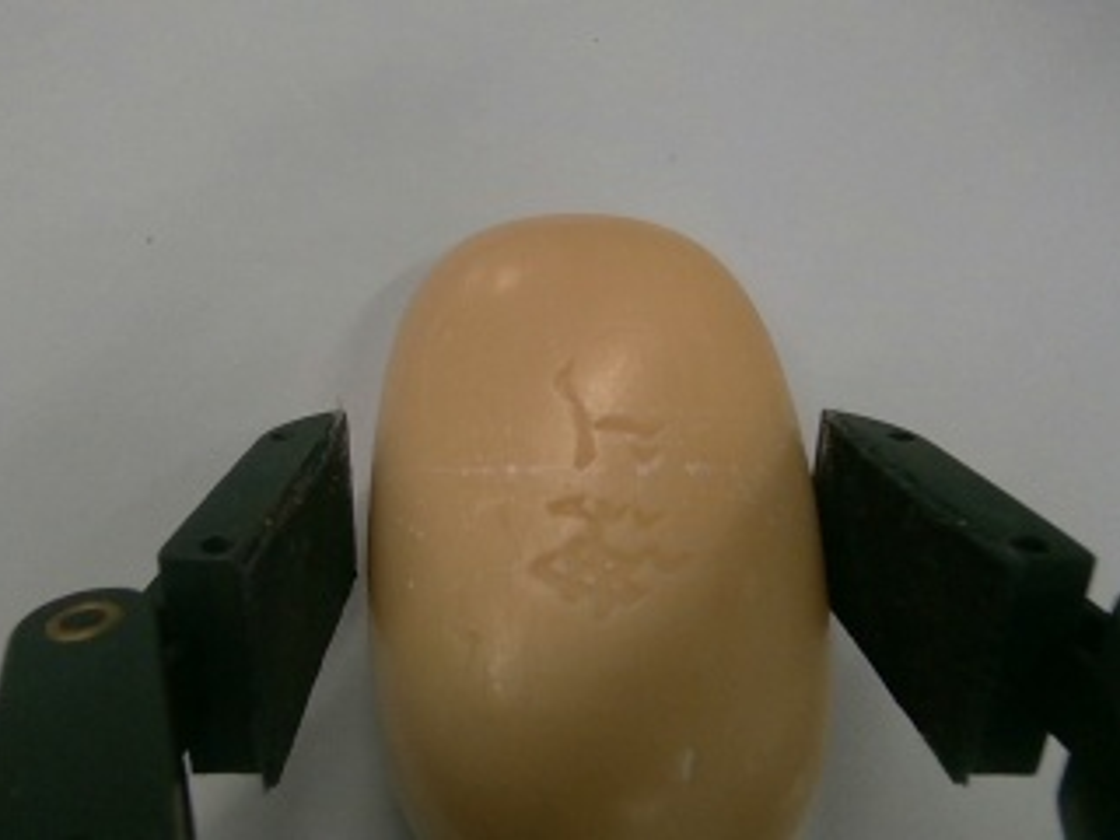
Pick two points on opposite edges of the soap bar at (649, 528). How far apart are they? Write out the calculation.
Real size ≈ 5.0 cm
Opposite edges: (372, 528), (813, 528)
Apparent size = 813 − 372 = 441 px
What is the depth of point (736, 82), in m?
0.147
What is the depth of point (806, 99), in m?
0.146
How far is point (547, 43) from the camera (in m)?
0.150
